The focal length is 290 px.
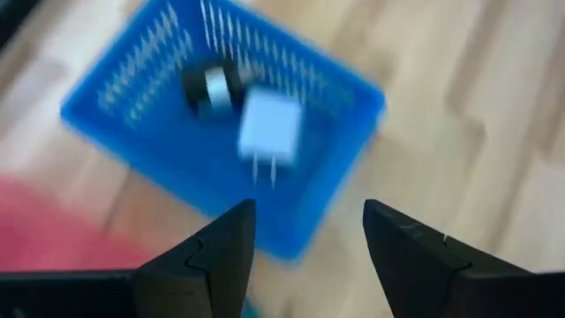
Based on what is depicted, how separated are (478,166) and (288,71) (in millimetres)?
188

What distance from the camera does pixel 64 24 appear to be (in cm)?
24.2

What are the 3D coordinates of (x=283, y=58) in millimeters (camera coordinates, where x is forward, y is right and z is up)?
(201, -1, 71)

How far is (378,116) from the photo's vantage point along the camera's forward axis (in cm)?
19.1

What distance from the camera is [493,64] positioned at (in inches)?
10.68

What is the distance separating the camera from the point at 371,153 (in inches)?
9.63

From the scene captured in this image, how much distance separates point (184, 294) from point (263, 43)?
18.2cm

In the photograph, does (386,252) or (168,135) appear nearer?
(386,252)

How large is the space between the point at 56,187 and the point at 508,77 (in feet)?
1.330

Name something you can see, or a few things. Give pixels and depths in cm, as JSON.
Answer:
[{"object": "white plug-like block", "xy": [270, 131], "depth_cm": 20.6}]

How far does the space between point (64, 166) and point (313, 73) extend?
0.204 meters

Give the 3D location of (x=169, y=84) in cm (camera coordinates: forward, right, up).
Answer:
(21.7, -8.8, 5.7)

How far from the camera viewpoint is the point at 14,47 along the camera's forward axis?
0.234m

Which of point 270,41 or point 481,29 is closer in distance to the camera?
point 270,41

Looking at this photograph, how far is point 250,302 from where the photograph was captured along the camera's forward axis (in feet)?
0.700

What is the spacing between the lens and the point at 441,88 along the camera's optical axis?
26.2 centimetres

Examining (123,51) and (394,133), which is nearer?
(123,51)

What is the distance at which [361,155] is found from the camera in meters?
0.243
